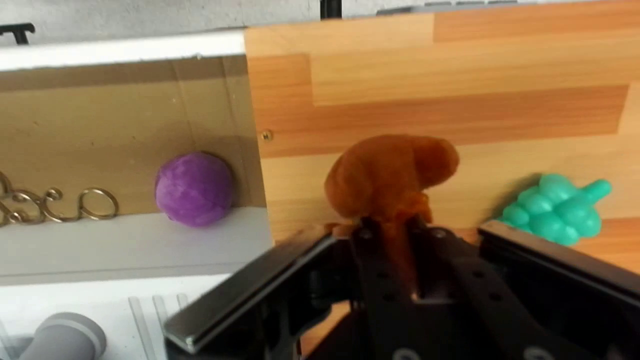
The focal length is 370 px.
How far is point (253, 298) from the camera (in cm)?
9.4
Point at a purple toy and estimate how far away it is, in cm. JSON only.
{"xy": [194, 188], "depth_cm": 30.2}
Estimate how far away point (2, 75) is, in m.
0.30
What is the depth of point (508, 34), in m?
0.20
